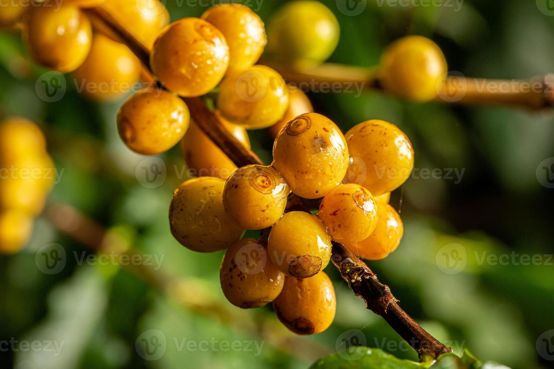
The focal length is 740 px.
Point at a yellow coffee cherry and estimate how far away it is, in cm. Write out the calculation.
Pixel: (311, 155)
Edge pixels: (306, 114), (316, 198)
Size in pixels = √((316 − 306)² + (198 − 114)²) = 85 px
Actual size ≈ 1.5 cm
Depth = focal length × actual size / size in pixels = 740 × 1.5 / 85 = 13.1 cm
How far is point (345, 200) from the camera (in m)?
0.135
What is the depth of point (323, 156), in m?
0.131
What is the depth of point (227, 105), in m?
0.159
